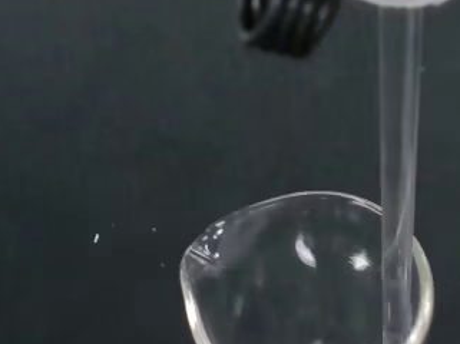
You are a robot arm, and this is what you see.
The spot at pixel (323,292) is 61 millimeters above the work surface.
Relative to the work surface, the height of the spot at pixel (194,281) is 94 millimeters.
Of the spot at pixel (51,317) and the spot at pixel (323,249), the spot at pixel (51,317) is lower.
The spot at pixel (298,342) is 36 millimeters above the work surface.
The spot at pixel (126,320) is 0 millimeters above the work surface.
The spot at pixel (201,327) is 97 millimeters above the work surface.
